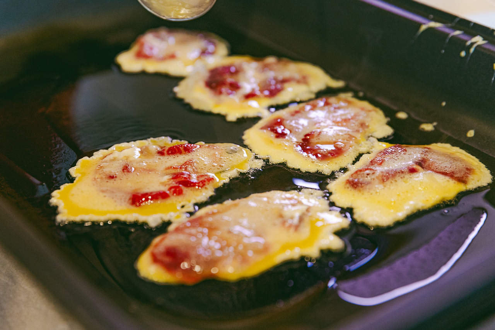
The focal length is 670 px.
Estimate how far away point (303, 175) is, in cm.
34.6
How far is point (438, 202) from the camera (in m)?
0.325
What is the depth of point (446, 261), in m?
0.298
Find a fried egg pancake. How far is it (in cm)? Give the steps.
Position in the image: (148, 180)
Opposite edges: (50, 200), (261, 160)
Span in pixels = sqrt((261 - 50)**2 + (200 - 160)**2) = 215 px
Physical span ~ 11.0 cm
Depth = focal length * physical span / span in pixels = 670 * 11.0 / 215 = 34.3 cm
